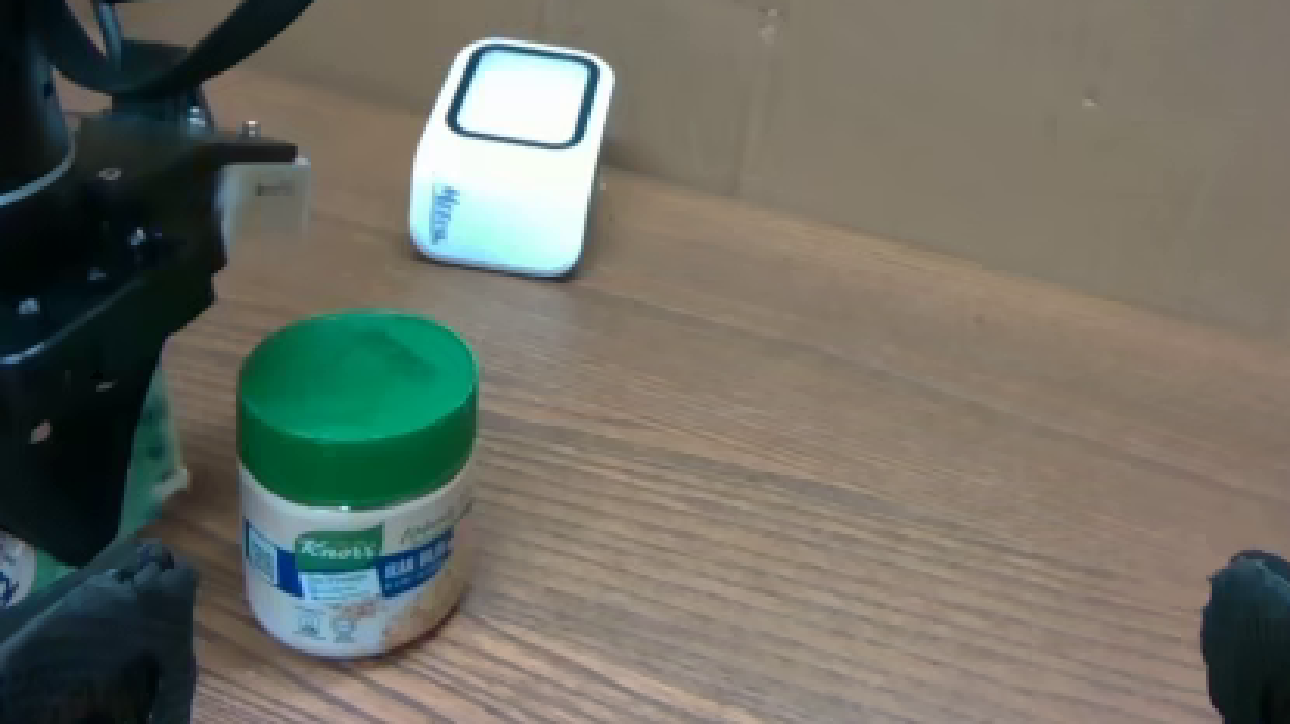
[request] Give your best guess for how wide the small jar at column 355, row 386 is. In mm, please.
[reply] 59
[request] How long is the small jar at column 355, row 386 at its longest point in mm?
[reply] 98
